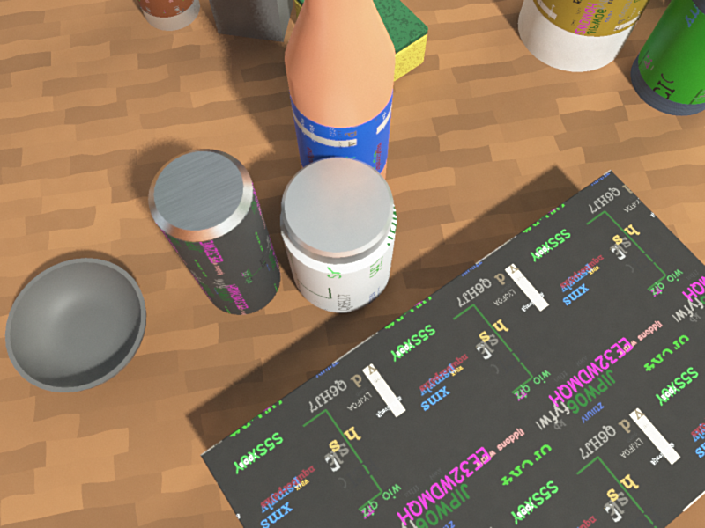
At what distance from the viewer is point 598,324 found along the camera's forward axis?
37.5 centimetres

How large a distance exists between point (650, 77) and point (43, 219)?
46.3 cm

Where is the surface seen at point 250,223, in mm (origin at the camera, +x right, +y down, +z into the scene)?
(-53, -21, 328)

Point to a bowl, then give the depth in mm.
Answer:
(76,326), 426 mm

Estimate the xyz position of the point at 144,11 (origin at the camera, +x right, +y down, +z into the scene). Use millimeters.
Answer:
(-170, -206, 513)

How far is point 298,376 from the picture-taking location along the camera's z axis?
41.7 cm

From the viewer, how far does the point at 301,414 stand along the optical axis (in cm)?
35.7

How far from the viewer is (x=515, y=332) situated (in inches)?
14.71

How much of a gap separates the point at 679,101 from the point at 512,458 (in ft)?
1.002

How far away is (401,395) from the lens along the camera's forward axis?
360 mm

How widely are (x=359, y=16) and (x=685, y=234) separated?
0.975 ft

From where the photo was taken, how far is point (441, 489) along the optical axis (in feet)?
1.121

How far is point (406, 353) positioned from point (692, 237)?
0.238 metres

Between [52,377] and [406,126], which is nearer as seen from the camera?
[52,377]

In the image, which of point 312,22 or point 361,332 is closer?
point 312,22

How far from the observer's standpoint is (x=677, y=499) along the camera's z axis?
13.36 inches

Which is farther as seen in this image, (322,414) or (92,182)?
(92,182)

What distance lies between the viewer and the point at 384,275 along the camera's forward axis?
40.2 centimetres
